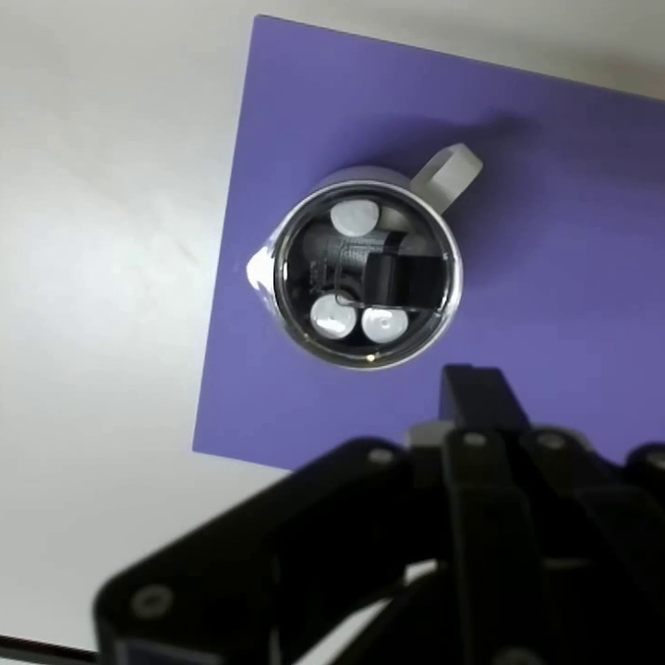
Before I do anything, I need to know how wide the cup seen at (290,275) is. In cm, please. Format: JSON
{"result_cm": 8.1}
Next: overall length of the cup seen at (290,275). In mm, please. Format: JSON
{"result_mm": 114}
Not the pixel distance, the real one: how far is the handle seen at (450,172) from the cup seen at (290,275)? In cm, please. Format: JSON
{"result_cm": 8.3}
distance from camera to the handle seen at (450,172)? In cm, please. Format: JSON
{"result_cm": 29.5}
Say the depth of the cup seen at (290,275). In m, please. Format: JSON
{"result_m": 0.301}
